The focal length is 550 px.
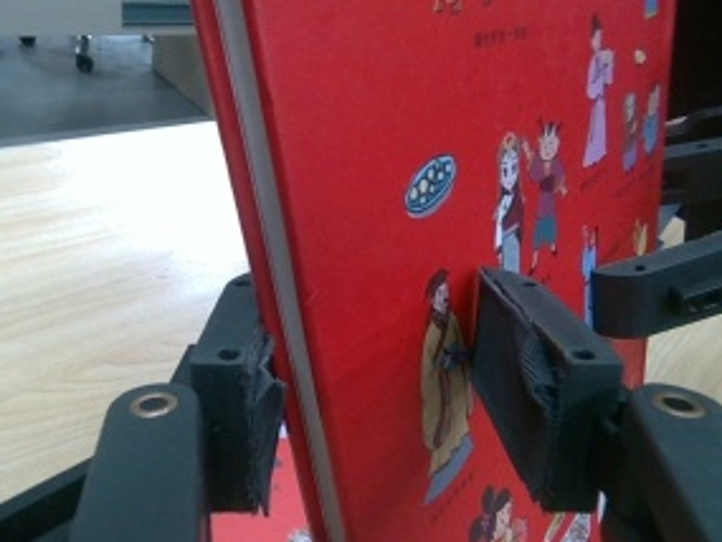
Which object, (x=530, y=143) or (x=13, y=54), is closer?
(x=530, y=143)

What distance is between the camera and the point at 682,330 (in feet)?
1.44

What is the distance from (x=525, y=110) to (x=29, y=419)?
0.24m

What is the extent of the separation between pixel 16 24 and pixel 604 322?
1.51 meters

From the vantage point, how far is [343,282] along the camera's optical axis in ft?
0.24

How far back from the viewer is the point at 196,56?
5.921ft

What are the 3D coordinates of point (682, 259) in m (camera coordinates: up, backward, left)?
(0.003, -0.167, -0.093)

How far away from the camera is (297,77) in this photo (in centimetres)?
6.4

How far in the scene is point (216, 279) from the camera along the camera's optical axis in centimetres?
34.6

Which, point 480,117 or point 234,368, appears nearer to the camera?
point 234,368

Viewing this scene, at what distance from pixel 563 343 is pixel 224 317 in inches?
1.88

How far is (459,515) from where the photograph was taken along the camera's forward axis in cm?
11.5

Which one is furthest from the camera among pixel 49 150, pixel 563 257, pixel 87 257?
pixel 49 150

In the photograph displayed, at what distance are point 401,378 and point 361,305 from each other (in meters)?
0.02

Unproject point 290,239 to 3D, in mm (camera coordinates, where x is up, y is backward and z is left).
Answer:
(4, -67, 9)

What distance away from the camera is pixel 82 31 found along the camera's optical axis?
1.35 m

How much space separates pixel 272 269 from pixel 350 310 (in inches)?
0.52

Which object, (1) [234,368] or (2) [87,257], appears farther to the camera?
(2) [87,257]

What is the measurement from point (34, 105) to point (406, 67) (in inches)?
74.94

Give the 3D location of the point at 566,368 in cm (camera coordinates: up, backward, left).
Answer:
(-1.3, -7.2, -2.6)

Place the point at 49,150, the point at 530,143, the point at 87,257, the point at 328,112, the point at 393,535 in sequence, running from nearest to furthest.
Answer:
the point at 328,112 < the point at 393,535 < the point at 530,143 < the point at 87,257 < the point at 49,150

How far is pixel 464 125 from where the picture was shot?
0.306 ft

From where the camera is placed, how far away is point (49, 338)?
0.28m
